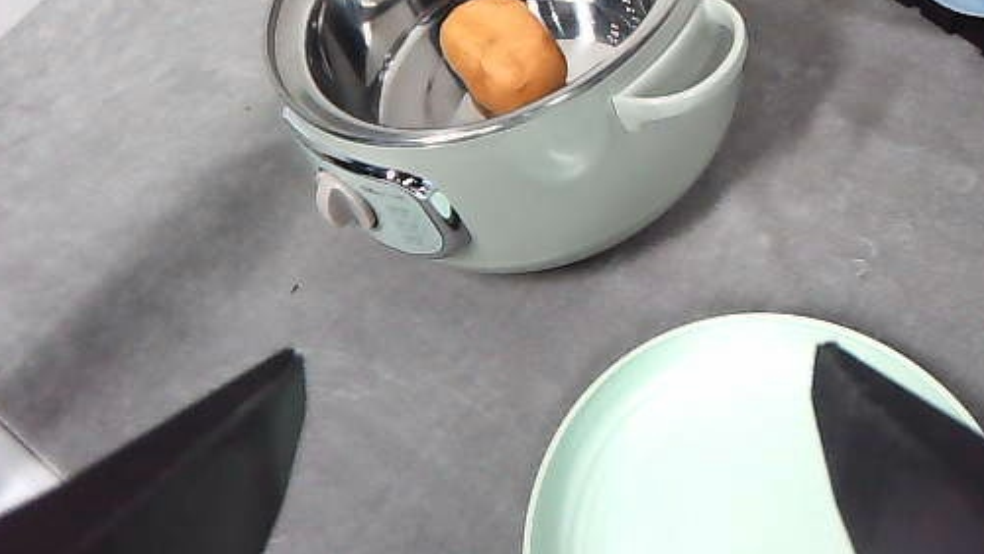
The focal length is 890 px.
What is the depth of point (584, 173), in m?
0.41
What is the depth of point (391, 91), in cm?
51.0
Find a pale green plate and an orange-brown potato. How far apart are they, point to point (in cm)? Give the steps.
Pale green plate: at (684, 517), depth ≈ 38.9 cm
Orange-brown potato: at (505, 55), depth ≈ 46.5 cm
Offset across the image ≈ 22.7 cm
Depth offset = 46.5 − 38.9 = 7.6 cm
Straight-line distance = √(offset across the image² + depth offset²) = √(22.7² + 7.6²) = 23.9 cm
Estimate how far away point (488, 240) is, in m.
0.44
